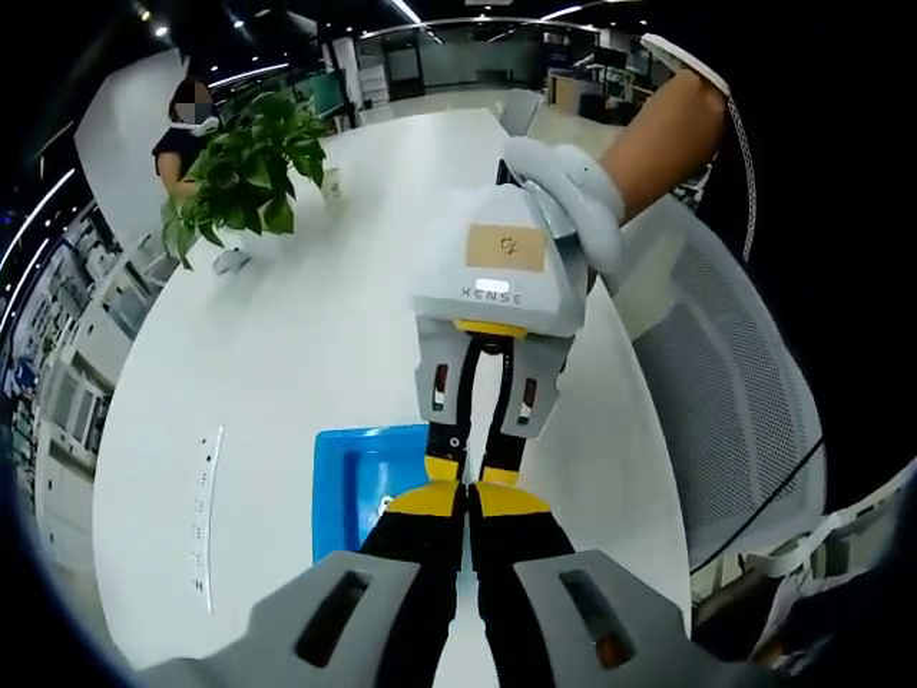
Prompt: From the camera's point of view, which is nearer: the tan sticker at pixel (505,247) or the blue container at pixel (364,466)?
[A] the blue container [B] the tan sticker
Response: [B] the tan sticker

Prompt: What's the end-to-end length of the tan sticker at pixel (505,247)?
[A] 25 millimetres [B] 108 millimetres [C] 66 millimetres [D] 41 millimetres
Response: [A] 25 millimetres

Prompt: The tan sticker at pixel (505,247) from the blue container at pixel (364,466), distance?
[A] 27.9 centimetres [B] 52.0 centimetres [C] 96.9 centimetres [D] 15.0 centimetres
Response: [A] 27.9 centimetres

